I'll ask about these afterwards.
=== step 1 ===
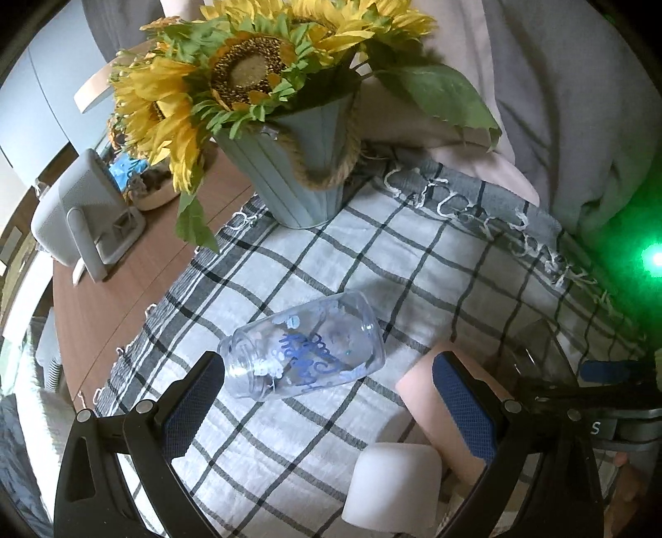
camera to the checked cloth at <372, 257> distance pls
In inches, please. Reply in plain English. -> Along the camera's viewing axis, the checked cloth at <372, 257> is 10.6 in out.
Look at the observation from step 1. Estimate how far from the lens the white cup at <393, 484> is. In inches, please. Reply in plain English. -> The white cup at <393, 484> appears at a camera distance of 4.5 in.
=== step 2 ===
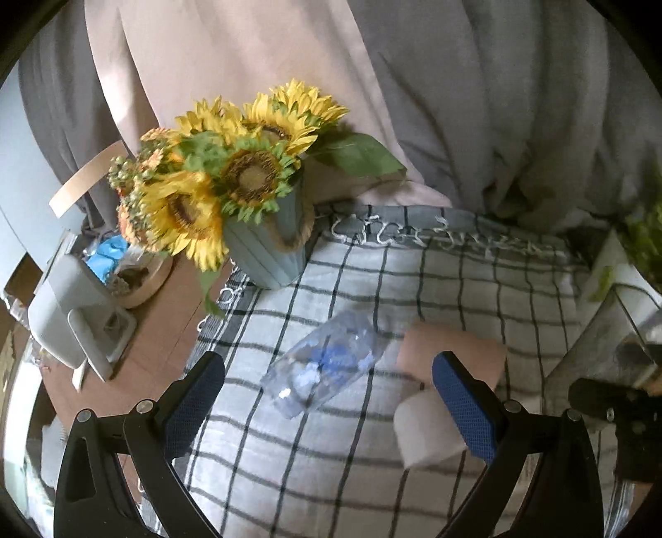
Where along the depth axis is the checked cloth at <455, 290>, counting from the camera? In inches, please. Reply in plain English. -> In camera coordinates, the checked cloth at <455, 290> has a depth of 12.9 in.
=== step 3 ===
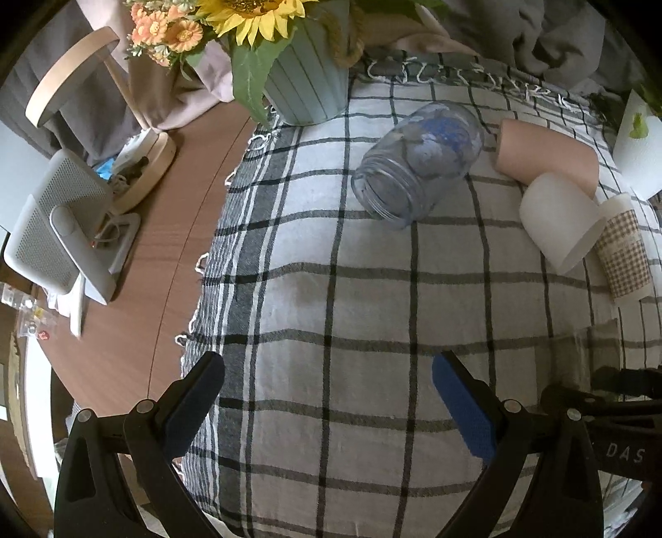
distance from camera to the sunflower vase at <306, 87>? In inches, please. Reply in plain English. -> The sunflower vase at <306, 87> has a depth from the camera of 8.5 in.
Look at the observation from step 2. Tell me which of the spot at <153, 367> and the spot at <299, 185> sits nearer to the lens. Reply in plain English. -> The spot at <153, 367> and the spot at <299, 185> differ in depth, and the closer of them is the spot at <299, 185>.
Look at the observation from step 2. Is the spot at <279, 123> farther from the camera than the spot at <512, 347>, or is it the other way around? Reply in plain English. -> Of the two, the spot at <279, 123> and the spot at <512, 347>, the farther is the spot at <512, 347>.
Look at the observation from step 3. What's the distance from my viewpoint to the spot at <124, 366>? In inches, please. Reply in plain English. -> The spot at <124, 366> appears at a camera distance of 8.3 in.
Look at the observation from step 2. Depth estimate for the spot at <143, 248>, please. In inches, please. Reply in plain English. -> The estimated depth of the spot at <143, 248> from the camera is 8.2 in.
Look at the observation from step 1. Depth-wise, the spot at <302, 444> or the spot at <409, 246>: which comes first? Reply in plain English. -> Checking the spot at <302, 444> against the spot at <409, 246>, the one with less depth is the spot at <302, 444>.
